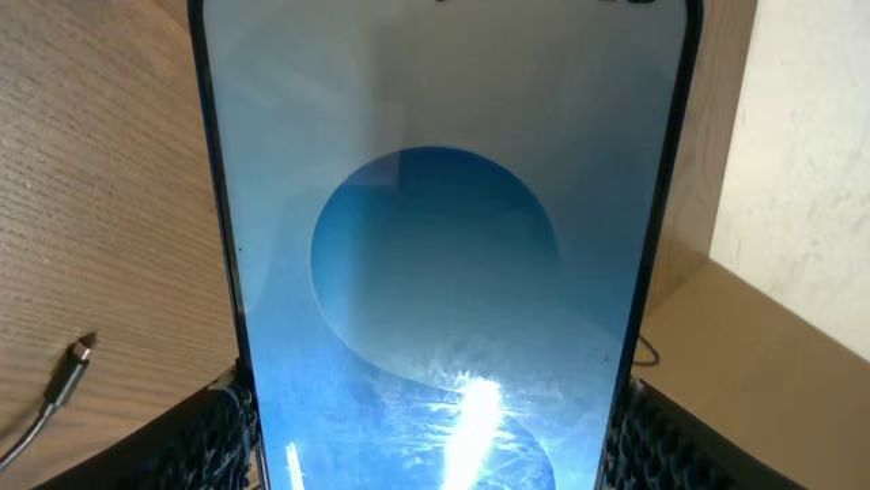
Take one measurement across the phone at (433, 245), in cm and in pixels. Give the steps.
Real size: about 7.7 cm
Endpoints: (224, 245), (654, 245)
Size in the image = 654 - 224 = 430 px
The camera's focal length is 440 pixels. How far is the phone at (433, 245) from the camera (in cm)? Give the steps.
Distance from the camera = focal length * real size / size in the image = 440 * 7.7 / 430 = 7.9 cm
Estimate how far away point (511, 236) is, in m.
0.078
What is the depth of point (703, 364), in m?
0.791
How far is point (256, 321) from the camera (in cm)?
8.4
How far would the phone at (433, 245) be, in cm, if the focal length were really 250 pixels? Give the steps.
Distance from the camera = focal length * real size / size in the image = 250 * 7.7 / 430 = 4.5 cm
